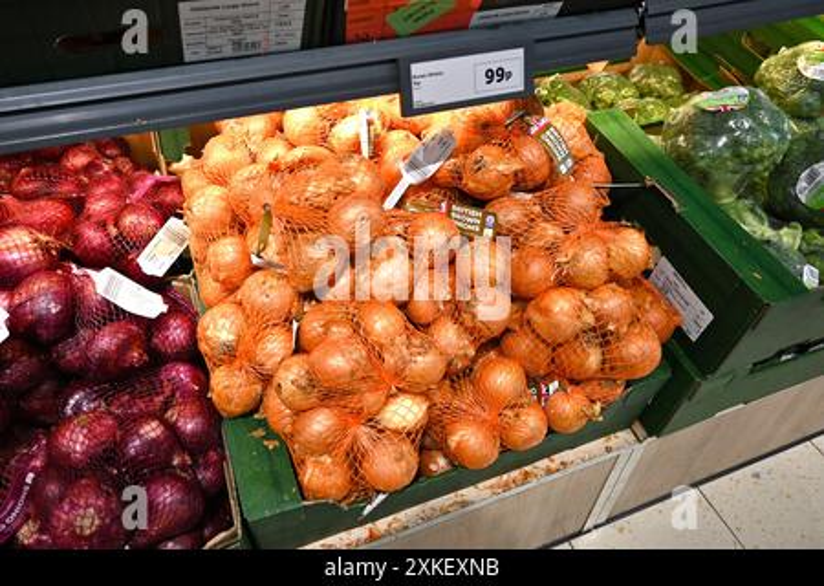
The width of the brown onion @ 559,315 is 0.072 m.
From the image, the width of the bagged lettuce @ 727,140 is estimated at 0.178 m.
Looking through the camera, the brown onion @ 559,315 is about 1.107 m away.
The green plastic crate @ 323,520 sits 1.123 m from the camera.
